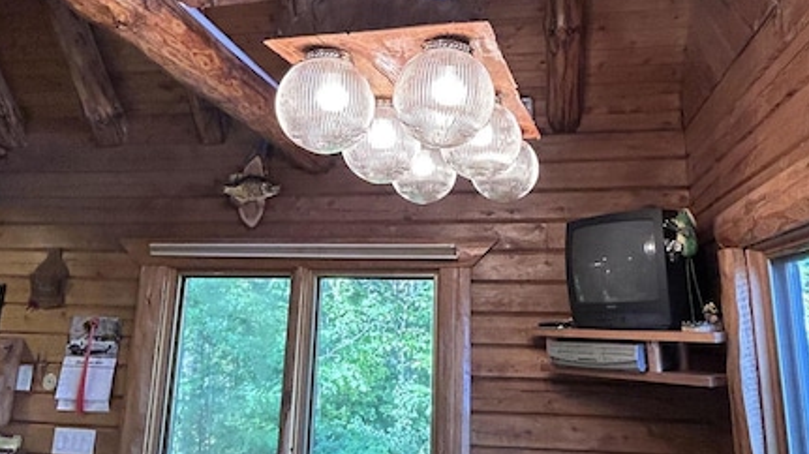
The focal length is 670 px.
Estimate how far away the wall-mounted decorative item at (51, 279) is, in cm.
378.6
